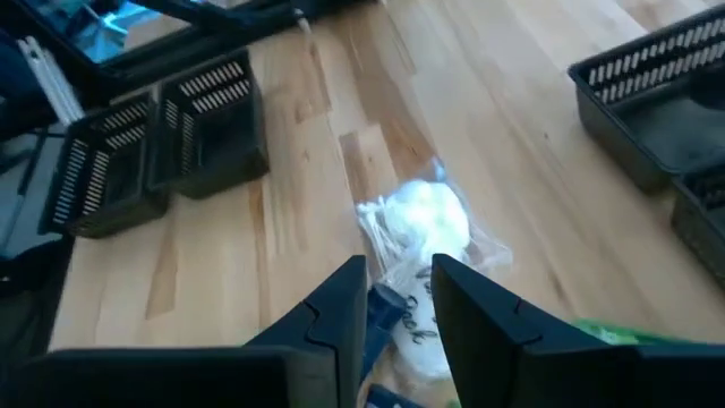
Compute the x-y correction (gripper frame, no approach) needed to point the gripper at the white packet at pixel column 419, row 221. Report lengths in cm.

right by 2.7 centimeters, down by 5.4 centimeters

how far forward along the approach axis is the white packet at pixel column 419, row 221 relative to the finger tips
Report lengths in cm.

16.1 centimeters

